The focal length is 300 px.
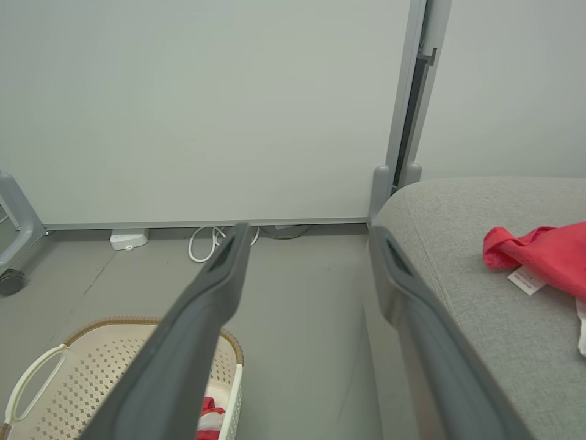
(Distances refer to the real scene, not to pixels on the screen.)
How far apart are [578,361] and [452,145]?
585 mm

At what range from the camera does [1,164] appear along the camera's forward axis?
732mm

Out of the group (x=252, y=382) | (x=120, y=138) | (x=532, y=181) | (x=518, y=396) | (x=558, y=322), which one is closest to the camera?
(x=518, y=396)

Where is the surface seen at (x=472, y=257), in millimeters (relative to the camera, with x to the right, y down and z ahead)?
(190, 40, 305)

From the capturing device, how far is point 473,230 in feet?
1.099

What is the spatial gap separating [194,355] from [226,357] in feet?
1.499

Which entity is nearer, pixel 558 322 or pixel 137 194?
pixel 558 322

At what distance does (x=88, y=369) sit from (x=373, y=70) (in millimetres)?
745

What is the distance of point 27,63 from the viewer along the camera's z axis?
594 mm

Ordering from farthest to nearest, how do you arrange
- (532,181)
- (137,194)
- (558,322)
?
1. (137,194)
2. (532,181)
3. (558,322)

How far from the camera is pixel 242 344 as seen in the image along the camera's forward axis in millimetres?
621

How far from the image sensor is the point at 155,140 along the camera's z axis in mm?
691

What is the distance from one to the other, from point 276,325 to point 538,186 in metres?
0.540

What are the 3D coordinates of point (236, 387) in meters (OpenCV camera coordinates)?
(-0.073, 0.215, 0.387)

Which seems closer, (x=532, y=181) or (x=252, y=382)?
(x=532, y=181)

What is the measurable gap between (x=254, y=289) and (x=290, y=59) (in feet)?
1.684

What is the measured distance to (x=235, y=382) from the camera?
392mm

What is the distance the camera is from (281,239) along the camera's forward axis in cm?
87.7

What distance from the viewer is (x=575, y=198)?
14.48 inches

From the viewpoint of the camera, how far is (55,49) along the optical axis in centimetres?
57.8

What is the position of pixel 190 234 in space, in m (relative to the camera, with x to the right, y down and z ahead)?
(-0.305, 0.044, 0.910)

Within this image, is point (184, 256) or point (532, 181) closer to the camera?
point (532, 181)

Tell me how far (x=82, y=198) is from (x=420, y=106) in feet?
2.812
